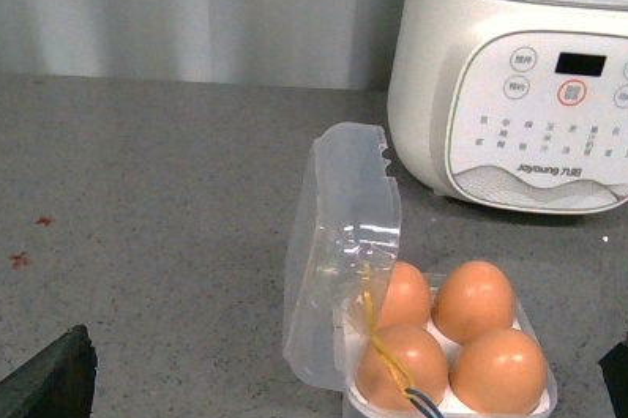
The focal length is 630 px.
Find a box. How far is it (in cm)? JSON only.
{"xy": [346, 231], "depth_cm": 22.3}
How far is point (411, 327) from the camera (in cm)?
28.8
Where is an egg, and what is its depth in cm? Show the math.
Location: (500, 369)
Edges: (450, 371), (546, 371)
Apparent size = 546 − 450 = 96 px
Actual size ≈ 4.1 cm
Distance from the camera = focal length × actual size / apparent size = 630 × 4.1 / 96 = 26.9 cm
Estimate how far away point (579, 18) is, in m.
0.390
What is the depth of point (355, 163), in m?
0.241
